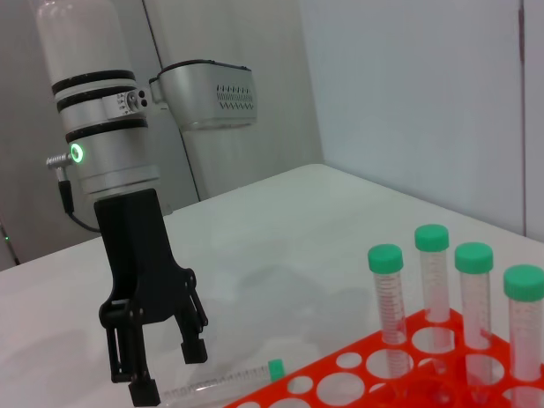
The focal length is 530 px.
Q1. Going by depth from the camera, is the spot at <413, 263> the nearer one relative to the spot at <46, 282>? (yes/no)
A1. yes

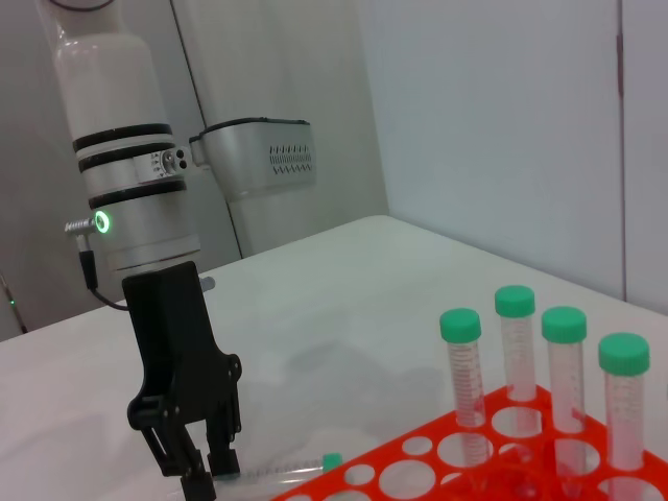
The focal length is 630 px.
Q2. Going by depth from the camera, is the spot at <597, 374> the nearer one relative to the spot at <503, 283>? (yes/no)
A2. yes

